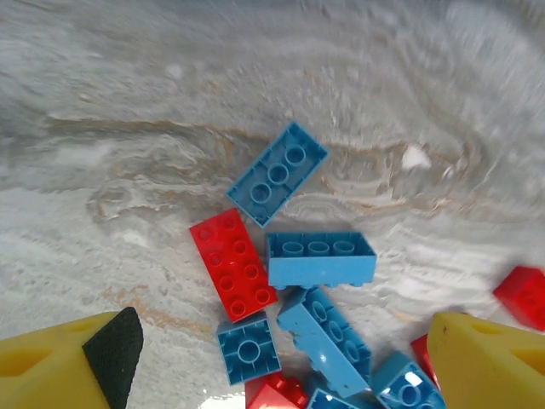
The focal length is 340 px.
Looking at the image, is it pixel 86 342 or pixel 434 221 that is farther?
pixel 434 221

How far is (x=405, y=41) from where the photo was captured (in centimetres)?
24.7

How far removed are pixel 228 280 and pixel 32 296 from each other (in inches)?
4.93

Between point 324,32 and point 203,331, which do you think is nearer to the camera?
point 203,331

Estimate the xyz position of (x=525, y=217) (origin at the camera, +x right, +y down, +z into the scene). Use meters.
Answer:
(0.185, 0.009, 0.245)

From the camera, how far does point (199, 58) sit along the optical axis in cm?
23.0

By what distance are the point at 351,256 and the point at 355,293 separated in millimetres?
39

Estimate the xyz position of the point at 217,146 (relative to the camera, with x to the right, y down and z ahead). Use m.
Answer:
(-0.040, -0.040, 0.227)

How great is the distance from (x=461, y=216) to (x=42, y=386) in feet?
0.832

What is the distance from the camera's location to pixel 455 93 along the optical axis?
0.811 ft

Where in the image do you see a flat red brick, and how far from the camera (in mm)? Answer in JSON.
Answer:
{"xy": [232, 262], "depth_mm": 202}

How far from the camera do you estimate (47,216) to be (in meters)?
0.212

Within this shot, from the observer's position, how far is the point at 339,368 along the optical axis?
0.190 metres

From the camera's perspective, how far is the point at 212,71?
230 millimetres

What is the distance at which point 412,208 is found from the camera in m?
0.237

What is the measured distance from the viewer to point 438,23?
25.0cm

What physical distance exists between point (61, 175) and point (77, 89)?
0.058m

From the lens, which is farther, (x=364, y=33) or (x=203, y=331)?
(x=364, y=33)
